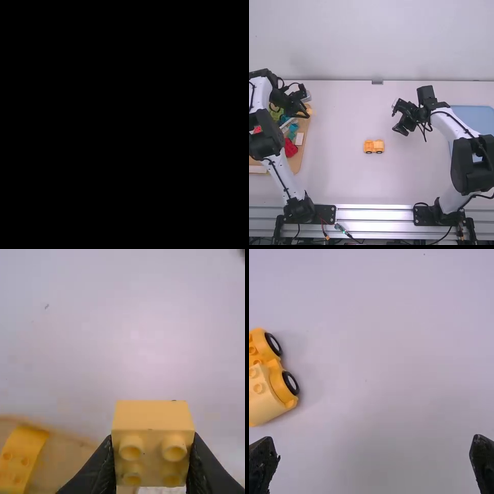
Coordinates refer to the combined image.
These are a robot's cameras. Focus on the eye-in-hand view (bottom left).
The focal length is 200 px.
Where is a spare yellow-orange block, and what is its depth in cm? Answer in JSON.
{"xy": [16, 460], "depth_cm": 18.3}
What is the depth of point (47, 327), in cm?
21.9
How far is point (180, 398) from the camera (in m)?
0.24
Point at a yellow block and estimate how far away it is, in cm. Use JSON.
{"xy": [152, 415], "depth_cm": 8.8}
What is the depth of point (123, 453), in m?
0.08
